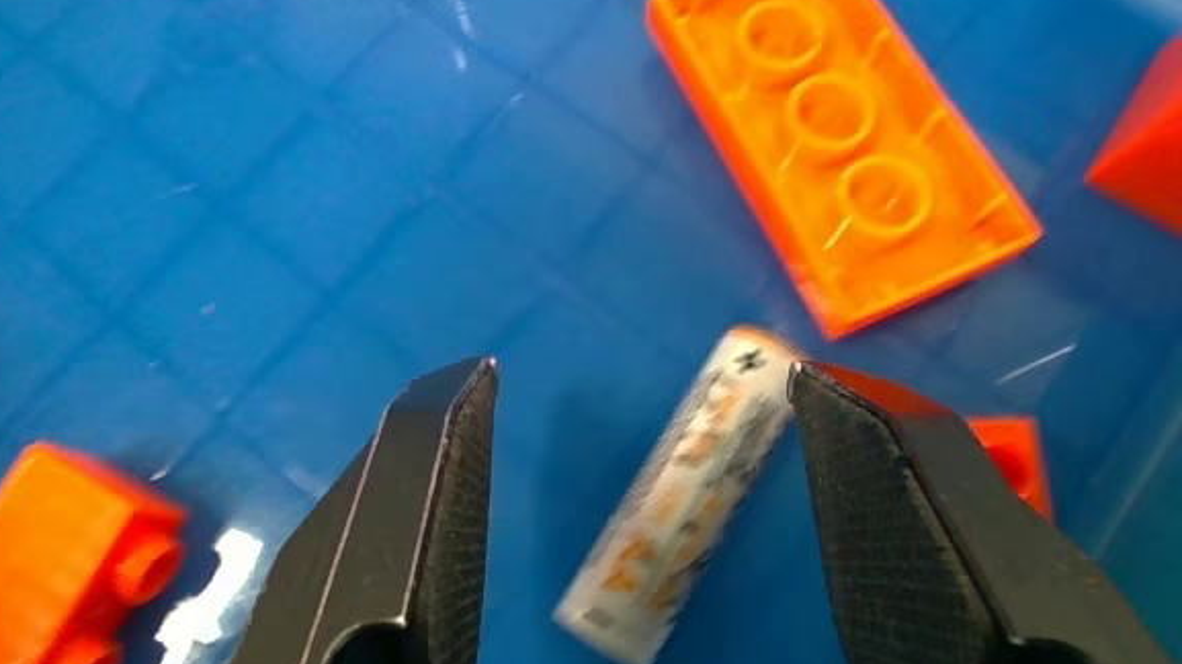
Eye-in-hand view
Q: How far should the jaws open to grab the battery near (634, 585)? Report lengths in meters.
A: 0.013 meters
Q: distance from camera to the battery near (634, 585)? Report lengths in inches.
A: 4.1 inches
